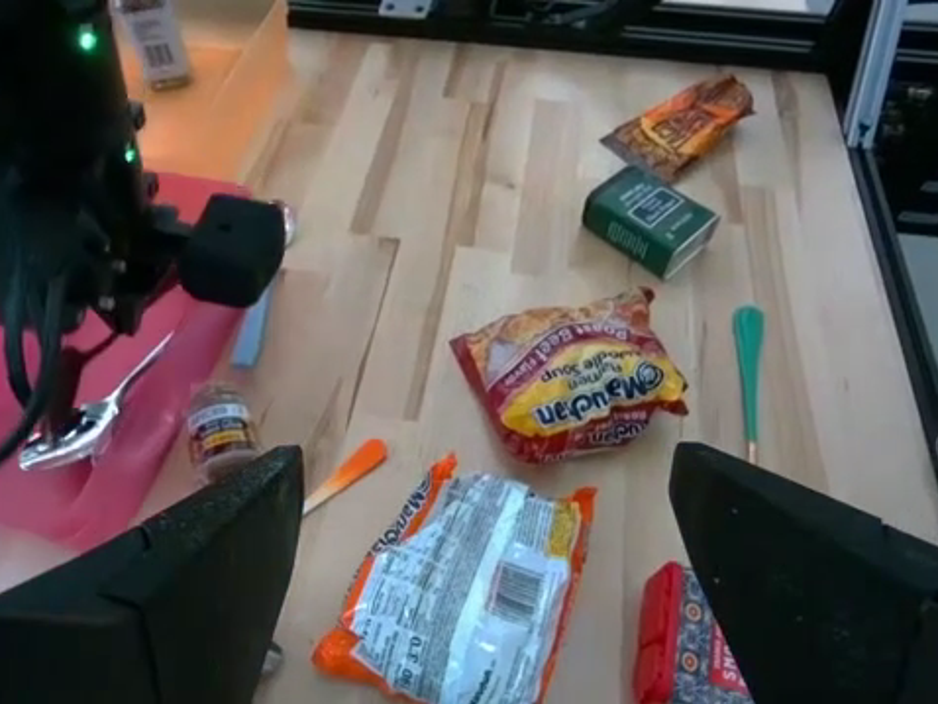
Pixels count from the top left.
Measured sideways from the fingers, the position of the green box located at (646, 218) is 6 in right.
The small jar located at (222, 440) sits 11 in from the gripper's fingertips.
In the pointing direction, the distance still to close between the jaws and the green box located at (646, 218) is 15 in.
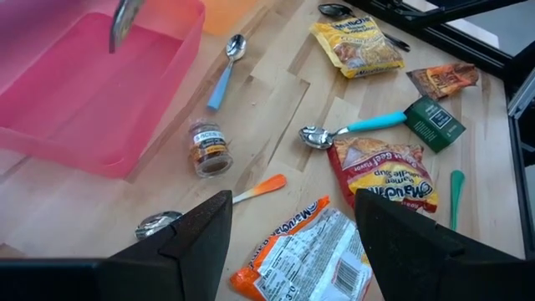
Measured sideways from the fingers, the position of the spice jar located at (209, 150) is 3 in left.
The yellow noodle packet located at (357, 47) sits 16 in from the gripper's fingertips.
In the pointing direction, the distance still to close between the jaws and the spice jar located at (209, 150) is 7 in.
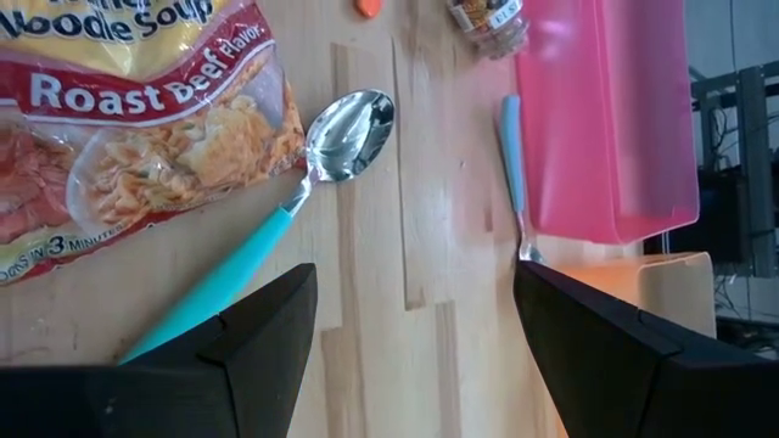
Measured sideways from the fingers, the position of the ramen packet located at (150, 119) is 3 in left.
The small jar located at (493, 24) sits 8 in from the gripper's fingertips.
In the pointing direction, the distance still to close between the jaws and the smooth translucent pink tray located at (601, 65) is 7 in.
